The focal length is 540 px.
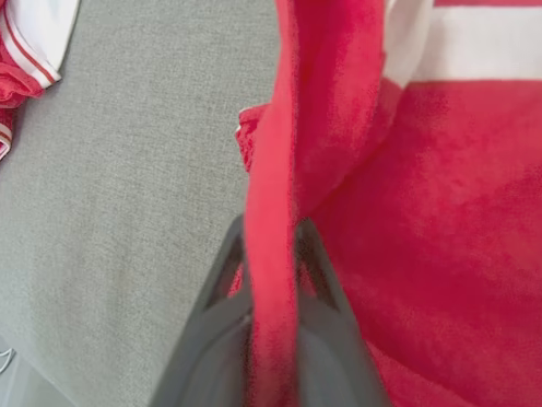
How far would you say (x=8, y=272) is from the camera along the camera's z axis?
1.434ft

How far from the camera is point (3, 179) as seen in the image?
45.6 centimetres

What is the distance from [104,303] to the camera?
0.323 m

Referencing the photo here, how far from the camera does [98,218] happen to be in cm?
33.3

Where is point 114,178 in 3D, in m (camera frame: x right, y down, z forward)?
(-0.094, -0.015, 0.325)

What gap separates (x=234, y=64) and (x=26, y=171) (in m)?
0.245

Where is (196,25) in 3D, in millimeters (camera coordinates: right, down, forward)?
(-41, -96, 286)

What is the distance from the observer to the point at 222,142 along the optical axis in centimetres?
25.5

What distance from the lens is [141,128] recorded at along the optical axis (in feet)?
1.015

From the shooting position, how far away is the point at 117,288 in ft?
1.025

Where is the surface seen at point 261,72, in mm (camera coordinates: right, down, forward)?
(-4, -59, 241)

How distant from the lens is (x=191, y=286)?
0.263m

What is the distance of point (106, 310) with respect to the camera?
321 millimetres
